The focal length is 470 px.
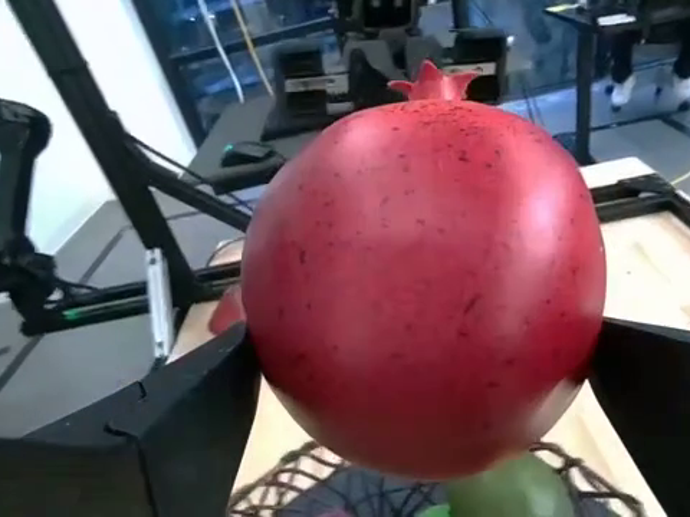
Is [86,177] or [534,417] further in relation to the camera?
[86,177]

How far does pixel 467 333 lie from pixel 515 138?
0.037 meters

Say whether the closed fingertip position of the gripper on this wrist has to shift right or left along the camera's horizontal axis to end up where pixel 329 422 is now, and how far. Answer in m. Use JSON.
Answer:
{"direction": "left", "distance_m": 0.021}

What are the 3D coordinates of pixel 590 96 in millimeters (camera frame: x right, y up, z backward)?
(1321, 872, -2401)

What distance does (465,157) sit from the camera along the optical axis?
3.07 inches

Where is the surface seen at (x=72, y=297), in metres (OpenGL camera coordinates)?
(-0.436, -0.063, -0.772)

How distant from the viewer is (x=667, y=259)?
542 mm

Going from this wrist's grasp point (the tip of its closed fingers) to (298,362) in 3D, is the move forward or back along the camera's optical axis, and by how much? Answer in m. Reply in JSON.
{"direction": "back", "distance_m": 0.025}

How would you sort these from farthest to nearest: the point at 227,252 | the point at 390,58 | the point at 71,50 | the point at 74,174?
the point at 74,174 → the point at 227,252 → the point at 71,50 → the point at 390,58

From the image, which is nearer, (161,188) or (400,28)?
(400,28)

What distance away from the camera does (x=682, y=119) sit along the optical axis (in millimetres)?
2583

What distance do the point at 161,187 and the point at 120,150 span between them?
0.065m

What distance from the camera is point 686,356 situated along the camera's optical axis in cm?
7.0

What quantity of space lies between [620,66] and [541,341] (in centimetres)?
337.7

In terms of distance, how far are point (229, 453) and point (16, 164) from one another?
2.733ft

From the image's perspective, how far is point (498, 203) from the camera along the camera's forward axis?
75mm

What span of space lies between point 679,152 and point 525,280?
287.9 centimetres

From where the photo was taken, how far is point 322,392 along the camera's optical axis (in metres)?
0.082

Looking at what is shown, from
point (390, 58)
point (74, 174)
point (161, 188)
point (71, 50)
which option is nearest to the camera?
point (390, 58)

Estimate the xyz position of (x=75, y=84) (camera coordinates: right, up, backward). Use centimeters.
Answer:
(-30.9, 20.1, -55.1)

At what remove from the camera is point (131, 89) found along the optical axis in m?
3.224

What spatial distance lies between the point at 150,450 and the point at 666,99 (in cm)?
354.0

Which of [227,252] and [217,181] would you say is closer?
[227,252]

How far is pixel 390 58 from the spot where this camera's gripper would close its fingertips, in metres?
0.284

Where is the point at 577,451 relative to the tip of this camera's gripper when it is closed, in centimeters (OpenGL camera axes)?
(17.6, -14.4, -26.6)

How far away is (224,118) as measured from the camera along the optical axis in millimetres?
1317

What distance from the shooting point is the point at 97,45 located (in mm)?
2992
